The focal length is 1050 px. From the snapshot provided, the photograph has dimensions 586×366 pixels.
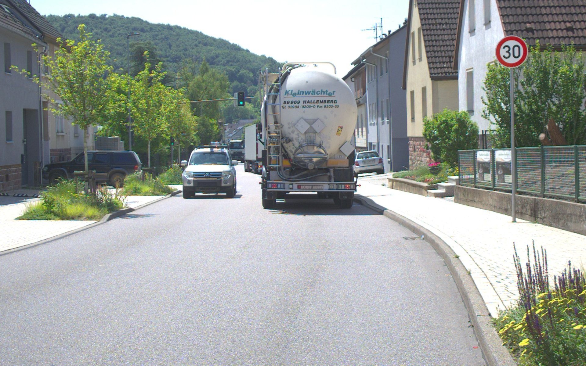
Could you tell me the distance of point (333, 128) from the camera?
2639 centimetres

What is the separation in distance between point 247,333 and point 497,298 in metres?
2.68

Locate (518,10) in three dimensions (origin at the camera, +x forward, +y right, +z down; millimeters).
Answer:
(31252, 6799, -5011)

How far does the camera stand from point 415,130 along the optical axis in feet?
197

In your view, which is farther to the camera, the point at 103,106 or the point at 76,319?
the point at 103,106

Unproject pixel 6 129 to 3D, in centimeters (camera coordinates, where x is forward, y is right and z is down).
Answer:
(4136, -1125, -197)

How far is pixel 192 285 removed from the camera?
11.9 metres

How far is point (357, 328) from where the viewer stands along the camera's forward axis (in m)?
9.11

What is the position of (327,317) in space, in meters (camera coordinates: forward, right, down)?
(9.76, 0.34, 1.28)

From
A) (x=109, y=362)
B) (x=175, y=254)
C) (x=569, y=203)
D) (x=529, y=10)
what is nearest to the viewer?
(x=109, y=362)

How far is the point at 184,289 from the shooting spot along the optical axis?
37.7ft

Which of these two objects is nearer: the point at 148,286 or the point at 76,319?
the point at 76,319

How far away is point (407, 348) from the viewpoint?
826cm

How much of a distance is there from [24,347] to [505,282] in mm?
5355

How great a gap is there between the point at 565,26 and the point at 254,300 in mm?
22338

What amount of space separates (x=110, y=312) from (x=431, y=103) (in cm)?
3908

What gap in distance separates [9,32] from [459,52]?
1885 centimetres

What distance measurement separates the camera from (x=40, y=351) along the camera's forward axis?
8018 millimetres

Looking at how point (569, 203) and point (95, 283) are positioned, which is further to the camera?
point (569, 203)

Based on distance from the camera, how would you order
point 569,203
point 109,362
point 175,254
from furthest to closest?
1. point 569,203
2. point 175,254
3. point 109,362

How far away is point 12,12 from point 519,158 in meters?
28.9

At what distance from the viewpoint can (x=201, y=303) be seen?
10452mm

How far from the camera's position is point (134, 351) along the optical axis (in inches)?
318
